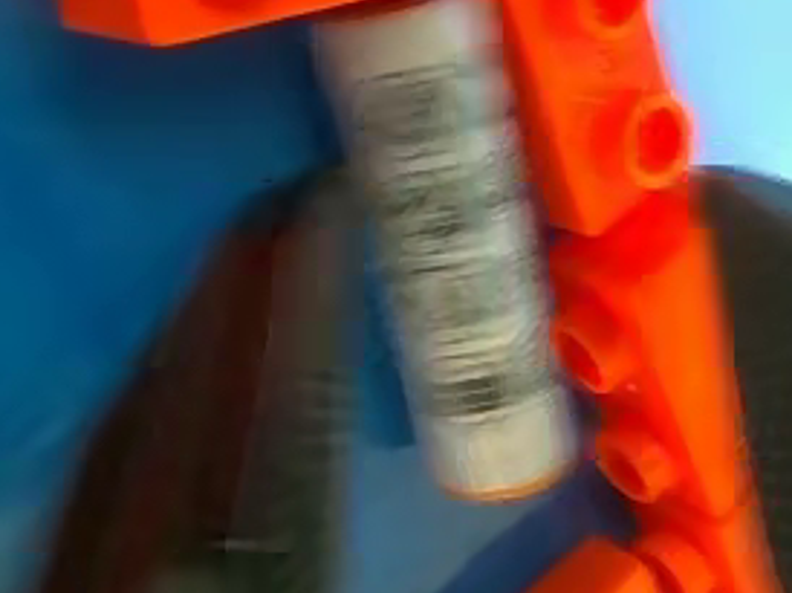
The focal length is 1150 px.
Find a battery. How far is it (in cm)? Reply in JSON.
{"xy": [411, 65], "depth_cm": 9.6}
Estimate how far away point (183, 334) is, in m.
0.071
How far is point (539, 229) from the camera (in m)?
0.110
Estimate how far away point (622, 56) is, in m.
0.107
